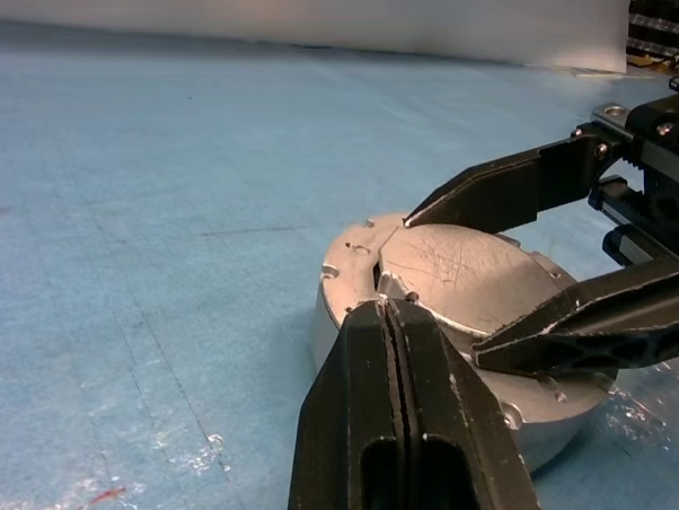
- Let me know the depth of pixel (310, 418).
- About 2.6 inches.
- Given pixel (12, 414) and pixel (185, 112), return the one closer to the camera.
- Pixel (12, 414).
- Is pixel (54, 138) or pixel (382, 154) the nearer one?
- Pixel (54, 138).
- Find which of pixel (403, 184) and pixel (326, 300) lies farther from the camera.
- Pixel (403, 184).
